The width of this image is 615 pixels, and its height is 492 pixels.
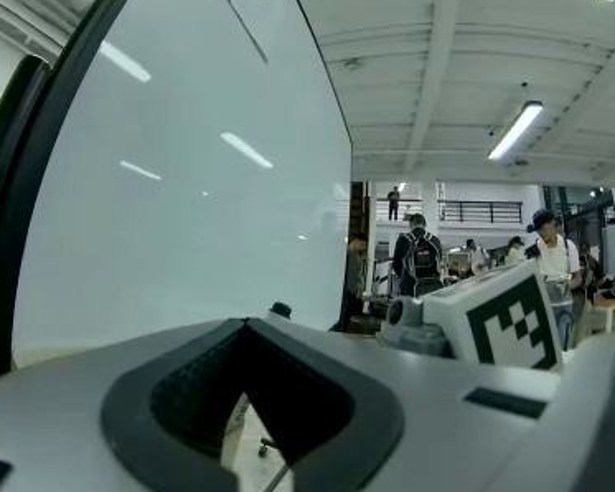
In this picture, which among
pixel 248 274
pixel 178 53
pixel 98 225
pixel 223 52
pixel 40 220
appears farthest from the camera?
pixel 248 274

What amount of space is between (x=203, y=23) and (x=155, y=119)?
14.4 cm

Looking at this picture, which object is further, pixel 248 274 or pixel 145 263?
pixel 248 274

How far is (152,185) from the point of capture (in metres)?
0.17

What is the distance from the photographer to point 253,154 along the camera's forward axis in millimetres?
323

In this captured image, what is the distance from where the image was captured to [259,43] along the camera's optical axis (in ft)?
1.00

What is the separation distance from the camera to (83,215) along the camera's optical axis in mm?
120

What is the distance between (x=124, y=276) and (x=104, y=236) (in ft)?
0.12

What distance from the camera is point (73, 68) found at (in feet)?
0.28

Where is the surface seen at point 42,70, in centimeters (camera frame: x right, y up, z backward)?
(-14.2, 9.4, -6.5)

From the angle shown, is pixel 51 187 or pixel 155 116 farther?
pixel 155 116

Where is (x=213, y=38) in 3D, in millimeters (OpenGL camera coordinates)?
(-97, 237, -211)

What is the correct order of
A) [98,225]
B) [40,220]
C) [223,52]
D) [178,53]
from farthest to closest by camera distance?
[223,52]
[178,53]
[98,225]
[40,220]

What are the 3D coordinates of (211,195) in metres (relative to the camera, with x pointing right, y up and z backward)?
(-0.102, 0.053, -0.250)

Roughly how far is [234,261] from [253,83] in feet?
0.83

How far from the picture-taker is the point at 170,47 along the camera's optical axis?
0.16 metres

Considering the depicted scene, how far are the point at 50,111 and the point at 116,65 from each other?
0.07m

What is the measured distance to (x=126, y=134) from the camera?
14.1 cm

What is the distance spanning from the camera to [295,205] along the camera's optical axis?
18.79 inches

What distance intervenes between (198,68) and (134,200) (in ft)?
0.52

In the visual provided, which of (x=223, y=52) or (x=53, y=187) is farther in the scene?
(x=223, y=52)

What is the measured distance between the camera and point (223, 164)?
263 millimetres

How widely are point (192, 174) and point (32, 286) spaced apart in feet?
0.55
